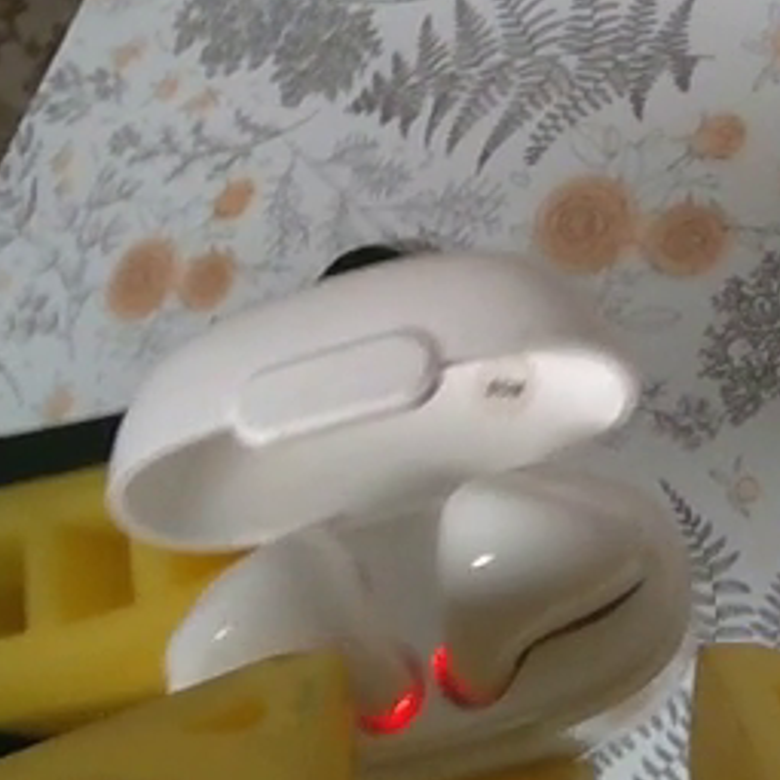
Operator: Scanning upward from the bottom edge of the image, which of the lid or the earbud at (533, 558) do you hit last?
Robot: the lid
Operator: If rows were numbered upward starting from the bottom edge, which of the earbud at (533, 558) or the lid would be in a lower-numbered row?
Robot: the earbud
